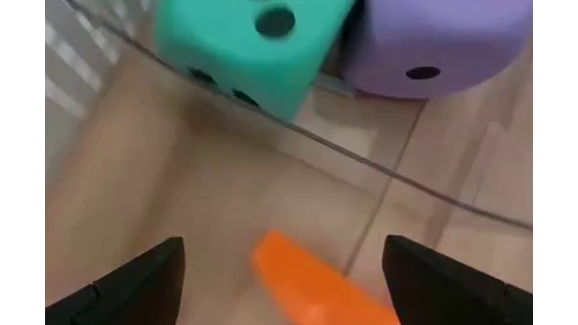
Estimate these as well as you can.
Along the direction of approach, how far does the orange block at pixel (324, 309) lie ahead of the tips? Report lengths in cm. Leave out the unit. 6.6
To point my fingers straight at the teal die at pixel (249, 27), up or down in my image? up
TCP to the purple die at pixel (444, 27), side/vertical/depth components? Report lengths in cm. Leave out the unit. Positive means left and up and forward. (-7.6, 6.6, 8.6)
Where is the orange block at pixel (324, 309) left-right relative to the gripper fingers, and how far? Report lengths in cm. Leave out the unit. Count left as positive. -2.8
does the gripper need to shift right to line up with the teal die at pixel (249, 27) No.
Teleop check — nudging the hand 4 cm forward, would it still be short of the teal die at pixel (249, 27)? Yes.
